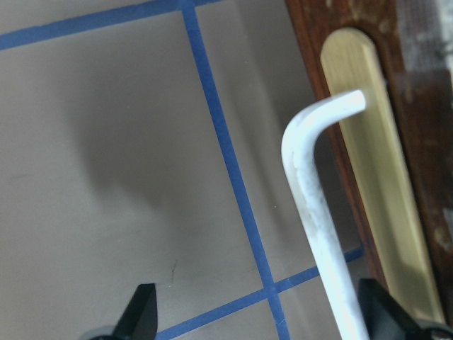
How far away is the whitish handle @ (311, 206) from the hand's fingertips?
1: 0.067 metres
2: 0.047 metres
1
